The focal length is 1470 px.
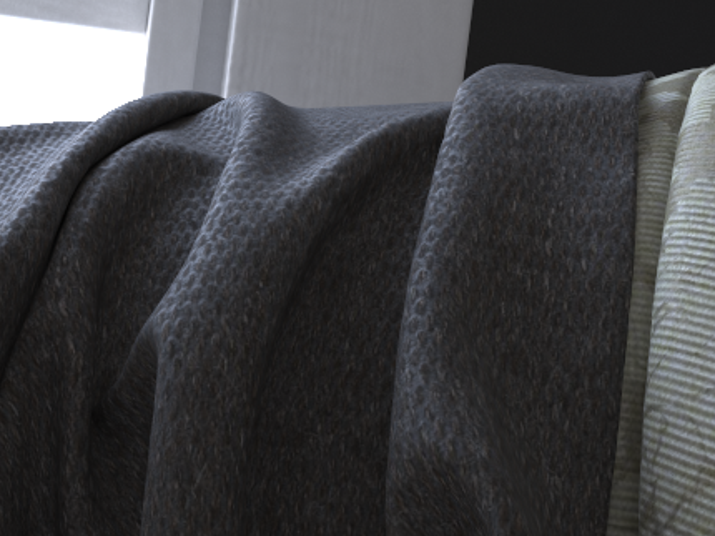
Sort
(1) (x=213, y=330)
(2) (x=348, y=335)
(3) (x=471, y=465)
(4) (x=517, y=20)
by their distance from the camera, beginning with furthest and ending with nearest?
(4) (x=517, y=20), (2) (x=348, y=335), (1) (x=213, y=330), (3) (x=471, y=465)

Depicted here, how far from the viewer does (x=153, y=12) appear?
1.12 meters

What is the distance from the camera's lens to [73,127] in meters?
0.67

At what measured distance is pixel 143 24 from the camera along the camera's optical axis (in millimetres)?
1167

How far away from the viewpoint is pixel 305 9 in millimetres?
1107

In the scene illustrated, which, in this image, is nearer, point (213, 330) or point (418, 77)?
point (213, 330)

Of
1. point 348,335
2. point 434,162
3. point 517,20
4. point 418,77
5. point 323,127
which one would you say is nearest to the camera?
point 348,335

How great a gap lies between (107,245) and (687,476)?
22 centimetres

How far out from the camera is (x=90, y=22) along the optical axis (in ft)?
3.80

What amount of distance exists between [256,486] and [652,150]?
19cm

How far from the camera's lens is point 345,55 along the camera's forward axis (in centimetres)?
111

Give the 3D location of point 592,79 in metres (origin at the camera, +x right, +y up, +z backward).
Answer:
(0.10, 0.08, -0.63)

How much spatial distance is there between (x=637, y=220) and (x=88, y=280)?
191 mm

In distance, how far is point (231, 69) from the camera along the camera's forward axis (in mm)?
1099

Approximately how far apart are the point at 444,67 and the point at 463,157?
604mm

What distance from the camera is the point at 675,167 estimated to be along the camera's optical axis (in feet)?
1.70

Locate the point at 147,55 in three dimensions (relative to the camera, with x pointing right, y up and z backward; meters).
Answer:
(-0.16, 0.16, -1.12)

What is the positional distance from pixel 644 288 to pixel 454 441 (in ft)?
0.34

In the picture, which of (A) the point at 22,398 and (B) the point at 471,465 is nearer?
(B) the point at 471,465

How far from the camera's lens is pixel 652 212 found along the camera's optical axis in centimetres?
52

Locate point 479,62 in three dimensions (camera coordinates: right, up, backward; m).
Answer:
(0.10, 0.18, -1.28)

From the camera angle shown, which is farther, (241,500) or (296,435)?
(296,435)

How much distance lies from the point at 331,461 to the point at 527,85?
7.1 inches
